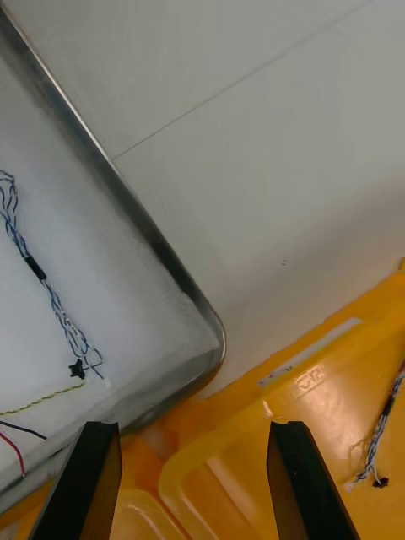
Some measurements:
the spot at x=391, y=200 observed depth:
28.1 cm
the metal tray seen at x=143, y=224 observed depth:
22.5 cm
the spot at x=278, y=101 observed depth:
25.8 cm
